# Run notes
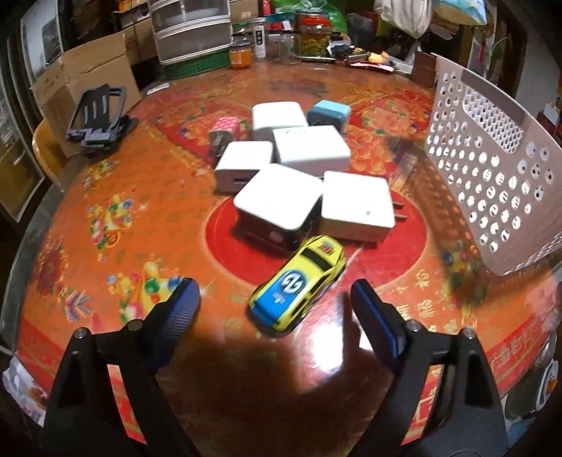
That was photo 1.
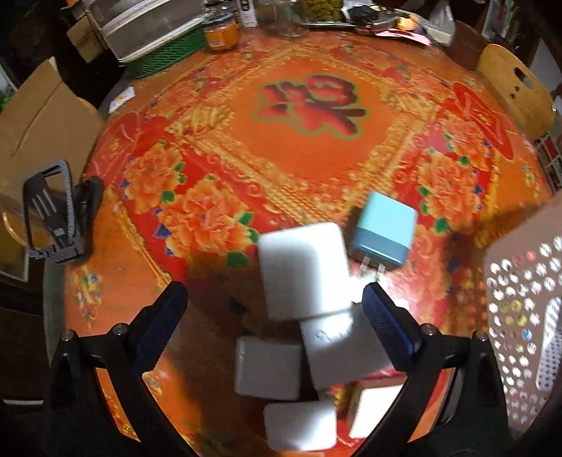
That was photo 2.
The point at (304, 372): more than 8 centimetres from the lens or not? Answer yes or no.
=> Yes
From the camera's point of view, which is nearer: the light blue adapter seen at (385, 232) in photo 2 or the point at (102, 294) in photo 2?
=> The light blue adapter seen at (385, 232) in photo 2
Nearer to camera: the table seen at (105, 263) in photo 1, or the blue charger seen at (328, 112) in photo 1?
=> The table
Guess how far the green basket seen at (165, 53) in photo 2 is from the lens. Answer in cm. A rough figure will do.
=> 30 centimetres
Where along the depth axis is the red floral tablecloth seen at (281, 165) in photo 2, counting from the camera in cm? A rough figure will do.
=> 20 centimetres
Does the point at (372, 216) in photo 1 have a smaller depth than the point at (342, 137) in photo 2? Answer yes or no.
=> Yes
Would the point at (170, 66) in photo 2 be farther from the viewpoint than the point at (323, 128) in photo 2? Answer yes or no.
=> Yes
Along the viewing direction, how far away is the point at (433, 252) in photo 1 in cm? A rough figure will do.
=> 14 centimetres
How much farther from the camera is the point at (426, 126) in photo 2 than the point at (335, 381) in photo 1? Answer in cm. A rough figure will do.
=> 11 centimetres
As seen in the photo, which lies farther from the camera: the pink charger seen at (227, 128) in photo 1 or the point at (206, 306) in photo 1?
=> The pink charger seen at (227, 128) in photo 1
